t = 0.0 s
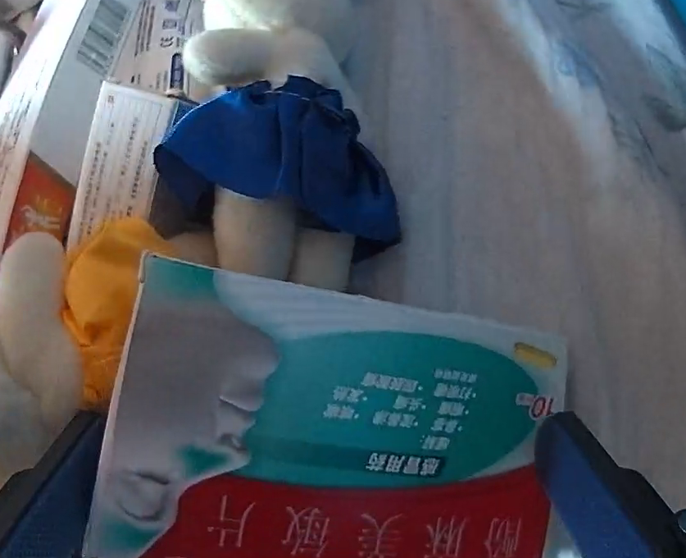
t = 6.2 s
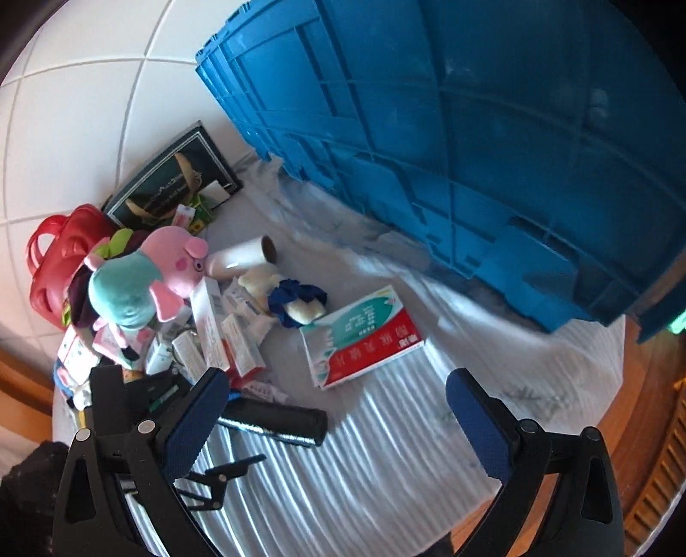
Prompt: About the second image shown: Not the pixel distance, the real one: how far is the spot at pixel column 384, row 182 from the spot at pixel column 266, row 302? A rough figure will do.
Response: About 7 inches

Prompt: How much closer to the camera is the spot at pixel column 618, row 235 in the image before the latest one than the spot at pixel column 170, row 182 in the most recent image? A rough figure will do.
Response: 11 inches

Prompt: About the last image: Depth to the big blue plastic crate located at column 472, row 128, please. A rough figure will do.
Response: About 3 inches

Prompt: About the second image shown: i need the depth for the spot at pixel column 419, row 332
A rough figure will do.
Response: About 10 inches

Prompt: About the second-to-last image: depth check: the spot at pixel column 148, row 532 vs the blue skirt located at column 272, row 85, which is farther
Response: The blue skirt located at column 272, row 85

